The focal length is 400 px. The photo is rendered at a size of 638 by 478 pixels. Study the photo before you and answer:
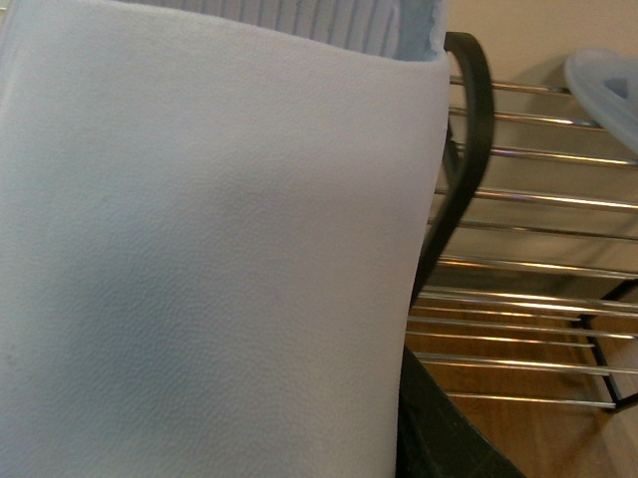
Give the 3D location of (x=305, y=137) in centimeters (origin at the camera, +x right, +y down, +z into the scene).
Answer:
(-0.2, -1.7, 6.2)

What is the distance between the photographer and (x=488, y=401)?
619 mm

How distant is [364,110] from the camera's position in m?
0.07

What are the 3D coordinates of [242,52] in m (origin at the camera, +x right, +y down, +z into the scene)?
(-0.012, -0.030, 0.061)

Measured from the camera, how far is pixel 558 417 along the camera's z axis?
2.021 ft

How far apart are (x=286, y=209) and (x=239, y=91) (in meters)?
0.02

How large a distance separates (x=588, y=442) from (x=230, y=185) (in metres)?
0.75

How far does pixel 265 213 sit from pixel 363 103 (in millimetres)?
24

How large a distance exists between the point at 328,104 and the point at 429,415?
54 millimetres

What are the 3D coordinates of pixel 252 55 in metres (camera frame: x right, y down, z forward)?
(-0.010, -0.029, 0.061)

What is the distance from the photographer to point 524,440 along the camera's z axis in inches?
23.31

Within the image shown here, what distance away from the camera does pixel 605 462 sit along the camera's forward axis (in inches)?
23.09

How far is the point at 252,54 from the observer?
6.1 cm

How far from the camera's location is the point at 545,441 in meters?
0.59

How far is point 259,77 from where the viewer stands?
6.1 cm

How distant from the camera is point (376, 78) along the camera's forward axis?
2.54 inches
